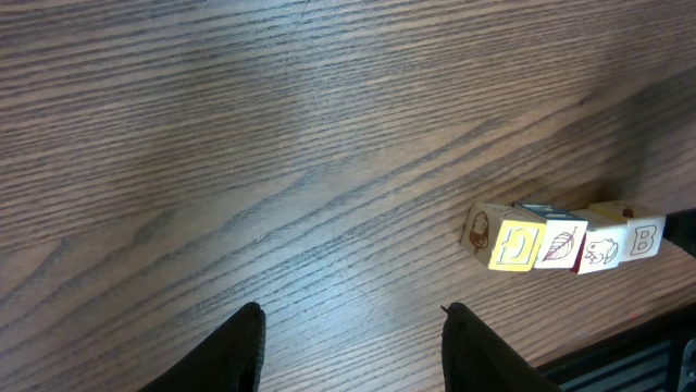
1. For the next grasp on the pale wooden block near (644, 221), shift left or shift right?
Pretty sure it's right.
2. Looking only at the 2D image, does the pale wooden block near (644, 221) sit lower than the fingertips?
No.
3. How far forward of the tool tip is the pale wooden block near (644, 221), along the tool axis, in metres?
The pale wooden block near (644, 221): 0.11 m.
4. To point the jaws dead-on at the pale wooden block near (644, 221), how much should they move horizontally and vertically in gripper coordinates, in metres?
Move 0.18 m right and 0.04 m down.
